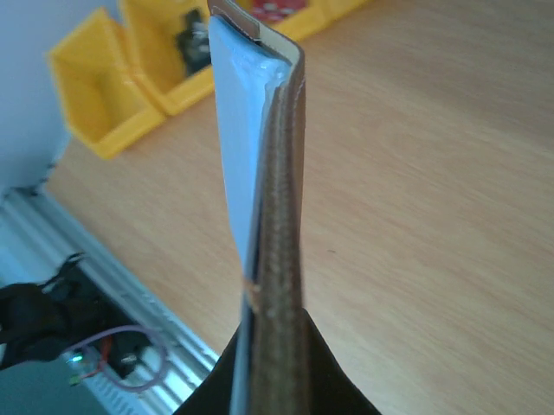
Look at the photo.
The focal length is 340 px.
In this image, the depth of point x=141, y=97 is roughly 45 centimetres.
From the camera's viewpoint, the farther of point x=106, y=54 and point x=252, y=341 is point x=106, y=54.
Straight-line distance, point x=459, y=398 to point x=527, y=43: 36 centimetres.
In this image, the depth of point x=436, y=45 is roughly 37 centimetres.
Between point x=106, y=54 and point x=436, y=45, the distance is 47 centimetres.
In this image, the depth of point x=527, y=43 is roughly 34 centimetres.
